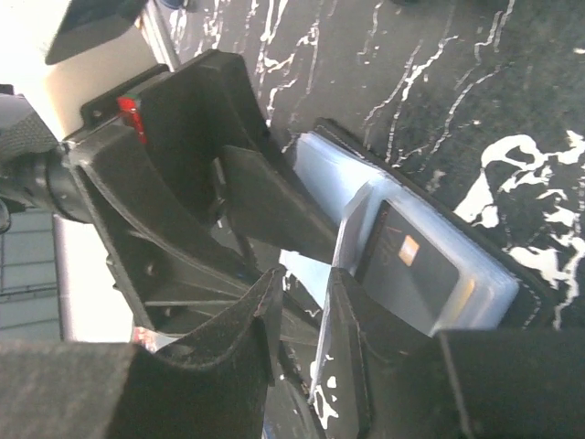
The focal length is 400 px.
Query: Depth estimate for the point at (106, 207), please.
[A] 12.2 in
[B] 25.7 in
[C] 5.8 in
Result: [C] 5.8 in
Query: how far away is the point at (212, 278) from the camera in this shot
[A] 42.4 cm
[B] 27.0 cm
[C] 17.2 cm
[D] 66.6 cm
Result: [C] 17.2 cm
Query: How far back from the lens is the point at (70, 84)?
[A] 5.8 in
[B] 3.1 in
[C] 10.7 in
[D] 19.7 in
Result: [A] 5.8 in
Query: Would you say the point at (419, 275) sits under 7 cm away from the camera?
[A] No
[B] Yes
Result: [A] No
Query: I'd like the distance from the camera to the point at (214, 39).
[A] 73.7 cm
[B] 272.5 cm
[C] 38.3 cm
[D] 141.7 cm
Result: [C] 38.3 cm
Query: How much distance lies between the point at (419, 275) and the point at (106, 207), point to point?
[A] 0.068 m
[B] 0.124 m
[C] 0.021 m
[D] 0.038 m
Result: [B] 0.124 m
